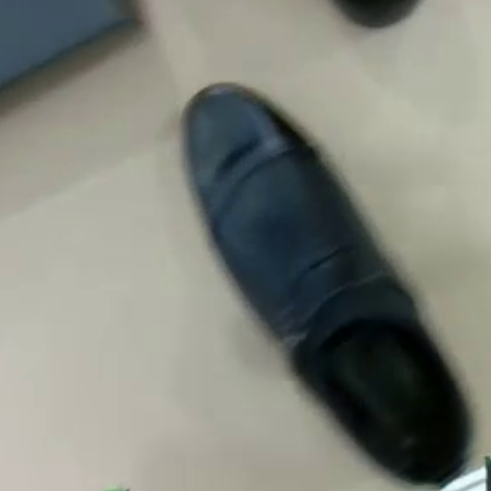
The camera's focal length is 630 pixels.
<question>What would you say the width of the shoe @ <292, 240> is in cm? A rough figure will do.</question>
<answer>8</answer>
